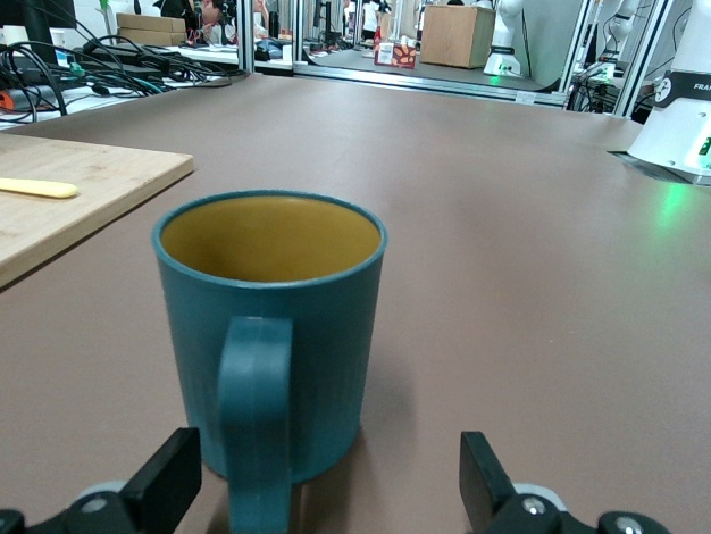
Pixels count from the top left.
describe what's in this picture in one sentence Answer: A teal mug with a mustard-yellow inside sits on a brown tabletop between two black gripper fingers, with a wooden board at left and white robot arms, boxes and tangled cables in the background.
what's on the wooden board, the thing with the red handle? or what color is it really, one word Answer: Yellow
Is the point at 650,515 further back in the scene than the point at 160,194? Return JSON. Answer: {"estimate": false}
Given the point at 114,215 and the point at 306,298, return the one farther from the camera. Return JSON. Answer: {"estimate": "point at 114,215"}
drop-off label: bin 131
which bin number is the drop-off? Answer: Bin 131
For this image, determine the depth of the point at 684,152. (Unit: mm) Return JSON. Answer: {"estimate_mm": 665}
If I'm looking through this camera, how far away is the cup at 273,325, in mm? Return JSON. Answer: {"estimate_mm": 125}
